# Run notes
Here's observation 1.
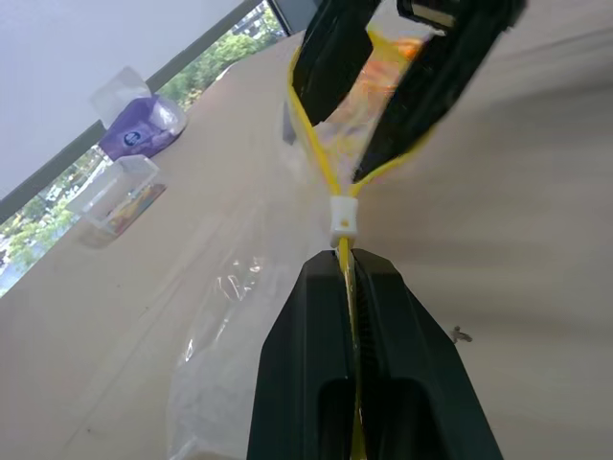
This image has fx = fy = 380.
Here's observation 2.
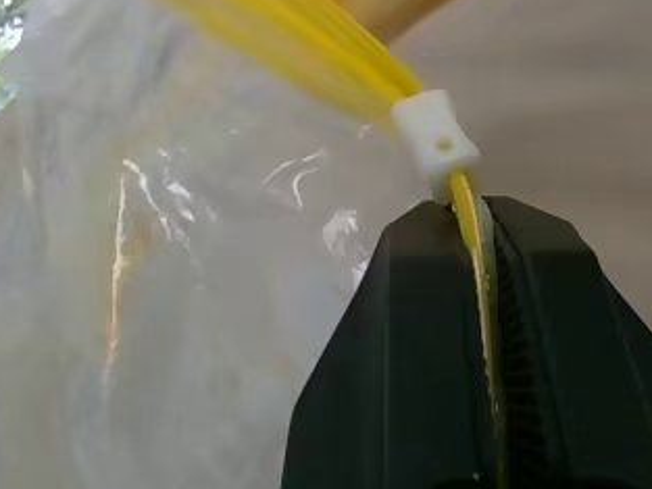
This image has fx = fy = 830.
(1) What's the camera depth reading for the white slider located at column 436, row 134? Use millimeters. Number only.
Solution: 97
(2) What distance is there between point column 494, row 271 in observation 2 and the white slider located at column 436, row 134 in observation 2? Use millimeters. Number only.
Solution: 24
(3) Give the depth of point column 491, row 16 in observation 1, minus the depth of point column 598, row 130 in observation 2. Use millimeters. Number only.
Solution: -82
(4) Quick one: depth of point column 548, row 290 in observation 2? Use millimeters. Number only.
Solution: 73
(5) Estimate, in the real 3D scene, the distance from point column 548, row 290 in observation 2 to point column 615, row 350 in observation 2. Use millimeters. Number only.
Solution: 8
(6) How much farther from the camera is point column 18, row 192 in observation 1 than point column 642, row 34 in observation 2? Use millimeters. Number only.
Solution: 409
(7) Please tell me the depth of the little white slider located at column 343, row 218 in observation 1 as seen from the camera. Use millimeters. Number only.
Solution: 99
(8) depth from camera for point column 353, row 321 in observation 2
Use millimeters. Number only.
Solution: 74
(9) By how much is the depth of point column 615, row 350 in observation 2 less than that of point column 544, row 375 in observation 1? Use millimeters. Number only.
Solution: 48
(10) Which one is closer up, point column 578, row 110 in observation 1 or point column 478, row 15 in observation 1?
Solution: point column 478, row 15 in observation 1
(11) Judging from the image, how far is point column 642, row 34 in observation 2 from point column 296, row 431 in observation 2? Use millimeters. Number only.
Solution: 180
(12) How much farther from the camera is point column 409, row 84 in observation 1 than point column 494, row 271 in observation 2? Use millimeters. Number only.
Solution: 42
